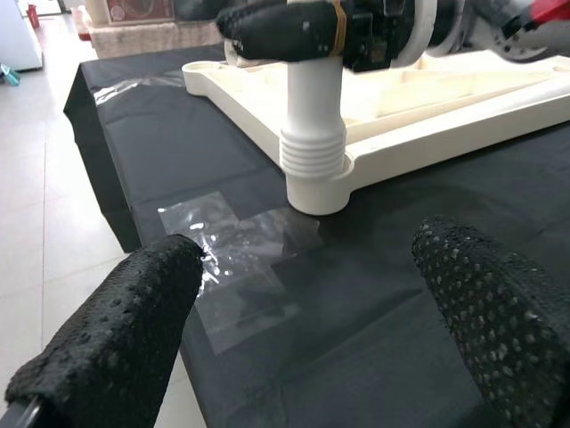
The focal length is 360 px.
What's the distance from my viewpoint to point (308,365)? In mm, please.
It's about 208 millimetres away.
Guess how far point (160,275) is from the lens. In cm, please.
Point (160,275) sits about 7.5 centimetres away.
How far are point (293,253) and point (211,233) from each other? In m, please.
The distance is about 0.074 metres.
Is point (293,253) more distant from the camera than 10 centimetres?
yes
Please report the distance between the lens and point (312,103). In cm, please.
It's about 24.1 centimetres away.
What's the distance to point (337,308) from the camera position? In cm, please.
The depth is 23.9 centimetres.
